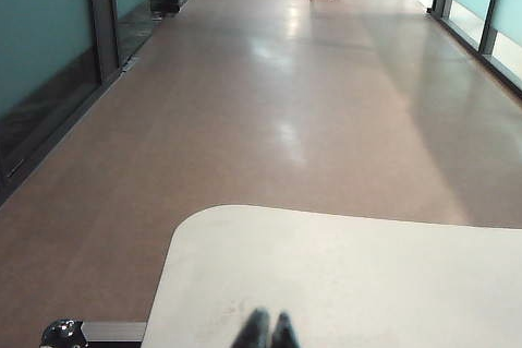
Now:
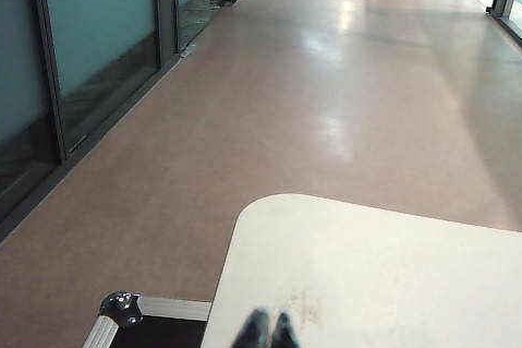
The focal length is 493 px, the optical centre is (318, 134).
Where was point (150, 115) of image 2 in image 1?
[93, 133]
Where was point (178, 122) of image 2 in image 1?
[123, 139]
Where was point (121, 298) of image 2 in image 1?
[64, 326]
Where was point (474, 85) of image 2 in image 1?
[420, 84]
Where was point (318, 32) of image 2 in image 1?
[265, 39]
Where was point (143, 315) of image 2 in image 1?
[88, 342]
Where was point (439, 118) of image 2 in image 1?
[388, 118]
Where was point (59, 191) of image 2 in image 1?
out of view
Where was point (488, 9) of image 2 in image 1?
[429, 10]
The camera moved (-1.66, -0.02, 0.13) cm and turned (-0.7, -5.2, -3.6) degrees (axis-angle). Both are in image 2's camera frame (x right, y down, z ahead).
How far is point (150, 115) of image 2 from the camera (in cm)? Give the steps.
In image 1: (93, 133)
Lens distortion: small
Corrected for the turn = (93, 133) rotated by (0.7, 5.2, 3.6) degrees = (146, 115)
Parallax in x = 146 − 150 = -4 px, too small to triangulate
Depth ≈ 219.1 cm
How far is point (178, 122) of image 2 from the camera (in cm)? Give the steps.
In image 1: (123, 139)
Lens distortion: small
Corrected for the turn = (123, 139) rotated by (0.7, 5.2, 3.6) degrees = (173, 122)
Parallax in x = 173 − 178 = -5 px, too small to triangulate
Depth ≈ 215.1 cm
